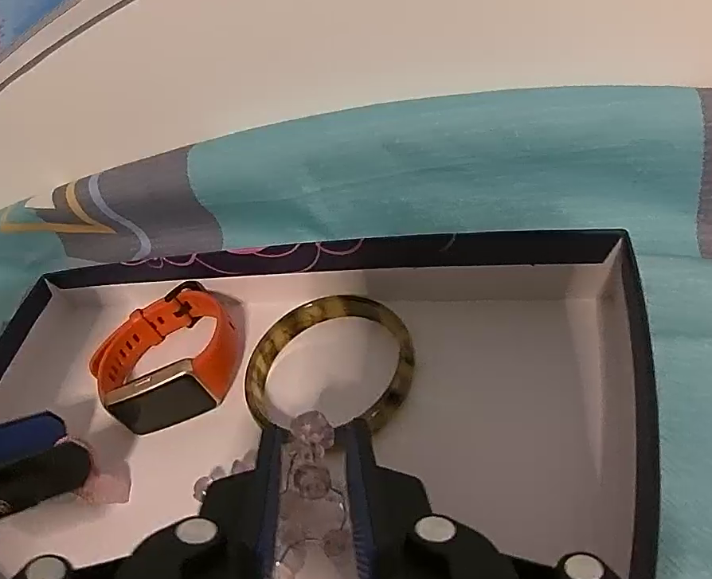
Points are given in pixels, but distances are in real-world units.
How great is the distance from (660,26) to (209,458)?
9.67 inches

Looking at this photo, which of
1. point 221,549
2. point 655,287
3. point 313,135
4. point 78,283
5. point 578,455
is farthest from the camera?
point 78,283

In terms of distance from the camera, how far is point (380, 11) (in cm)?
18.4

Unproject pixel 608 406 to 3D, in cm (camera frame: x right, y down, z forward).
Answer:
(7.8, 3.4, 13.2)

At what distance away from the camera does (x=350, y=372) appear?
0.563ft

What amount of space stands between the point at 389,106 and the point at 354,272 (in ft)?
0.28

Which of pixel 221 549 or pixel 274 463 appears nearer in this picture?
pixel 221 549

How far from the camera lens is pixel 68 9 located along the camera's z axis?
0.20 meters

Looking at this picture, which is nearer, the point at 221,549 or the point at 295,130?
the point at 221,549

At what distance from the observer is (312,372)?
17.6 cm

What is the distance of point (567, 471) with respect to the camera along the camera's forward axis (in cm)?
12.4

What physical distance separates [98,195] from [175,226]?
0.07 metres

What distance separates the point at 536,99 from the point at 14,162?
0.37m

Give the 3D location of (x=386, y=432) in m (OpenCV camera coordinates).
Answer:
(0.010, 0.046, 0.151)

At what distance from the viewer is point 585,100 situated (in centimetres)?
17.6

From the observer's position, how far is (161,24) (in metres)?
0.21

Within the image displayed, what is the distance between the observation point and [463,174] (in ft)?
0.68

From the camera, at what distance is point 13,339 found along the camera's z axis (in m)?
0.23

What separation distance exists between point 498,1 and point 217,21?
0.13 metres

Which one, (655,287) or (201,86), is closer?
(655,287)

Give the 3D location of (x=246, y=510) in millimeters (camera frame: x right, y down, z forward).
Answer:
(-19, 40, 79)

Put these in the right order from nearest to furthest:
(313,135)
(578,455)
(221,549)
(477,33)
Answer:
(221,549) → (578,455) → (477,33) → (313,135)

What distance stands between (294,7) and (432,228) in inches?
4.74
